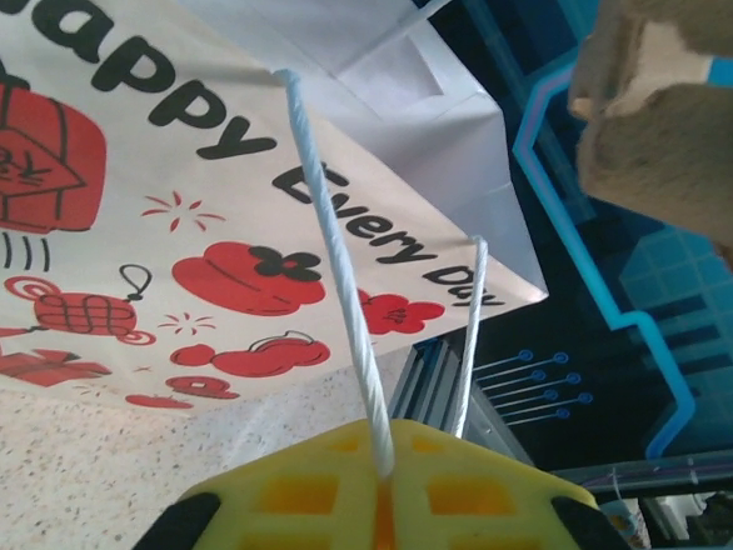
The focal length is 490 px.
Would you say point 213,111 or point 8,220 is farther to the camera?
point 8,220

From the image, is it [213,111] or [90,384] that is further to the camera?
[90,384]

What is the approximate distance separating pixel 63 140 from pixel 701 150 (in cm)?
13.8

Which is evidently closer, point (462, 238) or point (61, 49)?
point (61, 49)

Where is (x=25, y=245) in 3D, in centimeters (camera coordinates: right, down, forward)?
(-10.7, -0.9, 15.3)

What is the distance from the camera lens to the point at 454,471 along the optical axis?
2.75 inches

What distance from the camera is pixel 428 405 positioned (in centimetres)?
57.5

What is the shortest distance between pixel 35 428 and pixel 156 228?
0.655 feet

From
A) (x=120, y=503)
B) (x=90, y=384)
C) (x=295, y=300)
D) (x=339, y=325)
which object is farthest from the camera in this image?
(x=120, y=503)

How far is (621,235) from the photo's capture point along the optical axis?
500mm

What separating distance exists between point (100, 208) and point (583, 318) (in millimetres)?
547

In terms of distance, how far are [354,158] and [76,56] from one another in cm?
6.2

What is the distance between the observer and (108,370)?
251mm

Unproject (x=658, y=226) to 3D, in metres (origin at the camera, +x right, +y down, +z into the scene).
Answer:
(0.296, -0.049, 0.482)

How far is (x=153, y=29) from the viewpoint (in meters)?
0.09

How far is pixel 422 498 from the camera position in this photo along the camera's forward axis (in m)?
0.06

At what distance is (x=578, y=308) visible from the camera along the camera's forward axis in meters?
0.56

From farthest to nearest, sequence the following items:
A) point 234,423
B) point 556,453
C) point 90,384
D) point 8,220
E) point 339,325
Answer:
point 556,453
point 234,423
point 90,384
point 339,325
point 8,220

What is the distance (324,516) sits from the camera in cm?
5.9

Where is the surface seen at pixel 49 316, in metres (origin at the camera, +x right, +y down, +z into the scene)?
(-0.126, 0.017, 0.195)

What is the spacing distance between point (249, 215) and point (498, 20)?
0.39m

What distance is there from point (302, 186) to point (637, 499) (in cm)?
71.6

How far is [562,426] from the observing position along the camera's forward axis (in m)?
0.68
